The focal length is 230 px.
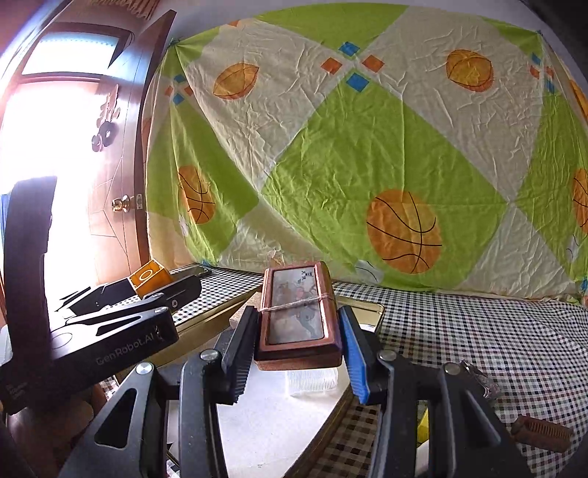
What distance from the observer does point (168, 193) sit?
1.982 ft

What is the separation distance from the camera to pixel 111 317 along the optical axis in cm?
8.8

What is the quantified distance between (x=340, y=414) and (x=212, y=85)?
2.342 ft

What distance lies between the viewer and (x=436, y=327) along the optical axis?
0.299 meters

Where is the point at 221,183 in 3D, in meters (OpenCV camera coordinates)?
(-0.189, -0.175, 0.526)

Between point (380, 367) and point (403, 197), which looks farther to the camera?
point (403, 197)

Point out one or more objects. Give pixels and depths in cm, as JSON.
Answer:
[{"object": "yellow block", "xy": [148, 278], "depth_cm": 14.7}, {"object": "brown wooden box", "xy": [298, 316], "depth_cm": 11.3}]

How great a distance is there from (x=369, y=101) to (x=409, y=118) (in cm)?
8.7

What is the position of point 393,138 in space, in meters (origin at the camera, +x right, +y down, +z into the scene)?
(0.182, -0.216, 0.357)

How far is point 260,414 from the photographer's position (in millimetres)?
166

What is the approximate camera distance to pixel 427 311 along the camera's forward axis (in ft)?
1.143

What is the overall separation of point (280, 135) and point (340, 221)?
0.225 m

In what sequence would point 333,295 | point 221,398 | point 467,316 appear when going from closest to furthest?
1. point 221,398
2. point 333,295
3. point 467,316

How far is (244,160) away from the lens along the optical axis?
48.4cm

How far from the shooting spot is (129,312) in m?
0.097

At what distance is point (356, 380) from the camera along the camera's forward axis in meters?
0.075

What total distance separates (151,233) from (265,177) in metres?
0.436

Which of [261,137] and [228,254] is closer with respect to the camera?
[261,137]
